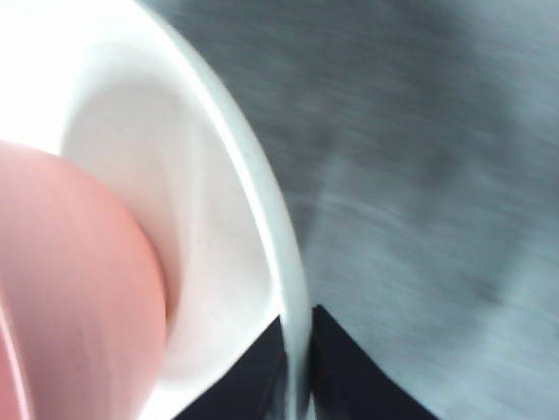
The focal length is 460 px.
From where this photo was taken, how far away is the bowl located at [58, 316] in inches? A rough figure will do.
Roughly 4 inches.

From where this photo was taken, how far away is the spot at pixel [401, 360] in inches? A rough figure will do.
Roughly 7 inches.

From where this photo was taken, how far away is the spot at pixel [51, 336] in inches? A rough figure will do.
Roughly 4 inches.

